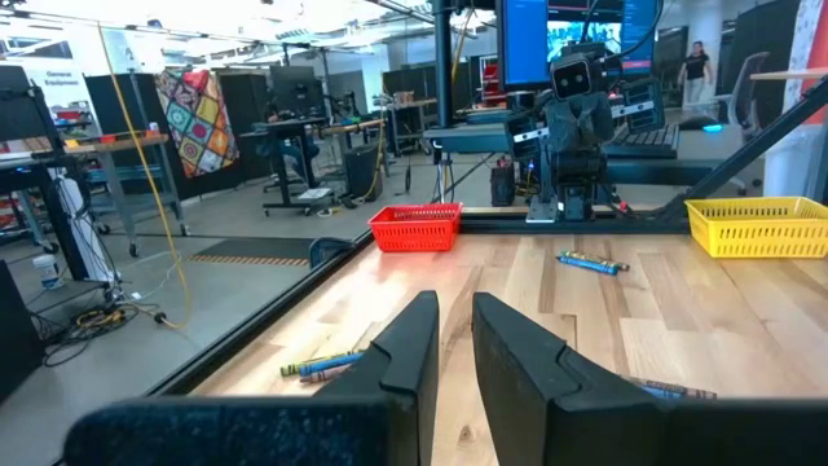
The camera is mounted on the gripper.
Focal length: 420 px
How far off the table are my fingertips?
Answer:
0.205m.
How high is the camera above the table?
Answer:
0.261m.
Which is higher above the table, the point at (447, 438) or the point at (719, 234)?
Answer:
The point at (719, 234).
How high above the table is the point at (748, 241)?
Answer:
0.025m.
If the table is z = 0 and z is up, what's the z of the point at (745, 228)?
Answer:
0.044m.
